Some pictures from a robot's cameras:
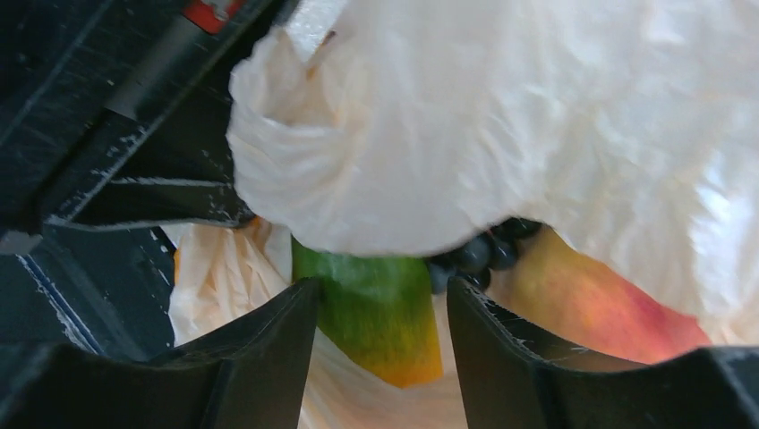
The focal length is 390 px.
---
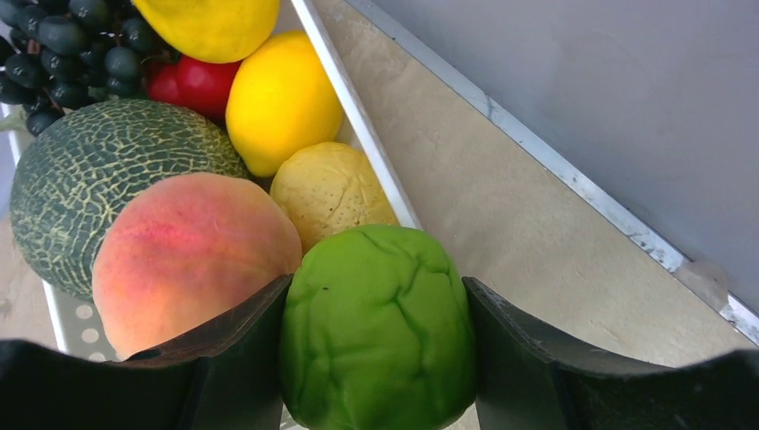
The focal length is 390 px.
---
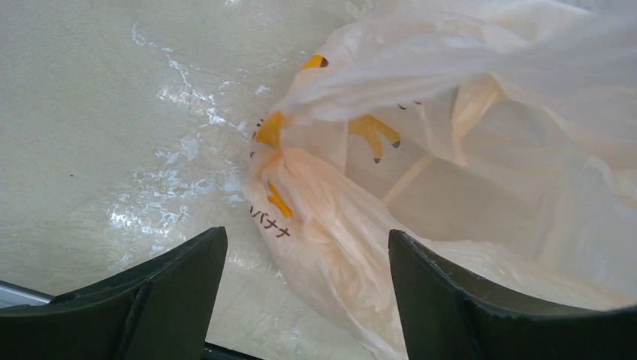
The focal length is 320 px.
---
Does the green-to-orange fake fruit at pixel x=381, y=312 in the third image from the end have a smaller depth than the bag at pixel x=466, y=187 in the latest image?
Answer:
yep
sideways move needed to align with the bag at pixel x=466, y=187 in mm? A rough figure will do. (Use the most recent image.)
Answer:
163 millimeters right
